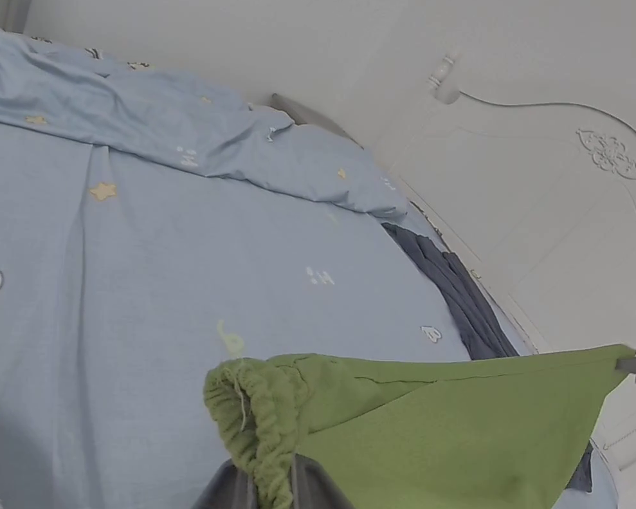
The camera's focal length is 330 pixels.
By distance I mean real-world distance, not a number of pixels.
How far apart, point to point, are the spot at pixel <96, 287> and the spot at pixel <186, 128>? 35.4 centimeters
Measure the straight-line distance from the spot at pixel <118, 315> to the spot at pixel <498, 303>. 105.0 centimeters
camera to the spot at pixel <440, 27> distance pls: 128.8 centimeters
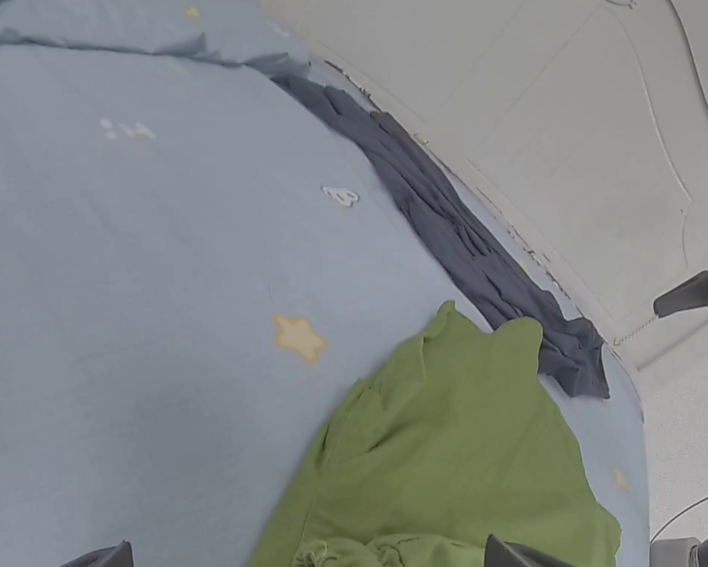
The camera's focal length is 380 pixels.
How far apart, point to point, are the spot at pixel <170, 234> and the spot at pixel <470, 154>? 81.0 centimeters
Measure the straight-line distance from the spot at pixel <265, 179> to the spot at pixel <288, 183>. 2.8 centimeters
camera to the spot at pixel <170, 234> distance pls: 23.9 centimeters
